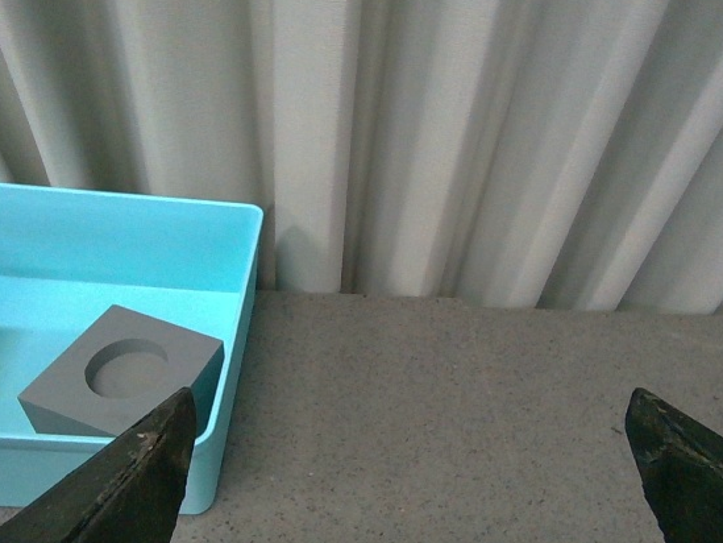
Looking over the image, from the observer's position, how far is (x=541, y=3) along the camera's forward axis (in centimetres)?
42.5

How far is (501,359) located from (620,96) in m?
0.248

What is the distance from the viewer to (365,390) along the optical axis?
447 mm

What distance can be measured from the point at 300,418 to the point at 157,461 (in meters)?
0.347

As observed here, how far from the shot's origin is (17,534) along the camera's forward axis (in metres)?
0.063

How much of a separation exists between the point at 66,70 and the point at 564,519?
514 mm

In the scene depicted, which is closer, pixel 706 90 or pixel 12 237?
pixel 706 90

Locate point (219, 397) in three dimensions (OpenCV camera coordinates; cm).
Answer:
(-8.2, 7.3, 30.0)

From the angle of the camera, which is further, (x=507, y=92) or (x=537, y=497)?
(x=507, y=92)

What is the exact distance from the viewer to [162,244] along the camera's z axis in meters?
0.480

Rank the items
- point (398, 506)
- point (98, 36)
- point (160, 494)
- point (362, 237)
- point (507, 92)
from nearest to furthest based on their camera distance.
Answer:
point (160, 494)
point (398, 506)
point (98, 36)
point (507, 92)
point (362, 237)

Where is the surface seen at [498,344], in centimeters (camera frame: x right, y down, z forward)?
(13.4, 7.2, 51.2)

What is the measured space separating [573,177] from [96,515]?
48.0 centimetres

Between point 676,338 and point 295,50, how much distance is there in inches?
18.73

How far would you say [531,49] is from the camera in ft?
1.477

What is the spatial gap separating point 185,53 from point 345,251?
231mm

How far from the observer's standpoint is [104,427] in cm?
30.2

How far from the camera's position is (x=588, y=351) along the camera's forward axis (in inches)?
20.42

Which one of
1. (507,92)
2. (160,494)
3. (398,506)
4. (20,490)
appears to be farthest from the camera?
(507,92)

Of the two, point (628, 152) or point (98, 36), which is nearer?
point (98, 36)

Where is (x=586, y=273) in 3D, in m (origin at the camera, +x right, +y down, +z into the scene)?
(0.247, 0.002, 0.574)

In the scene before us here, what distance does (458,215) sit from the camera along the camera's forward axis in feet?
1.748

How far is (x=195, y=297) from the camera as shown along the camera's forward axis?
1.667 ft
